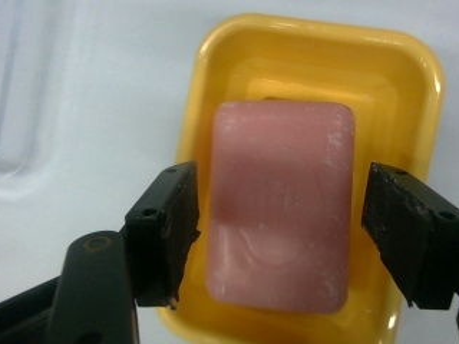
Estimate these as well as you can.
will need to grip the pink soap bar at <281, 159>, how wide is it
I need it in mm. 50 millimetres
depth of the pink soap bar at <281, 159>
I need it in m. 0.112 metres
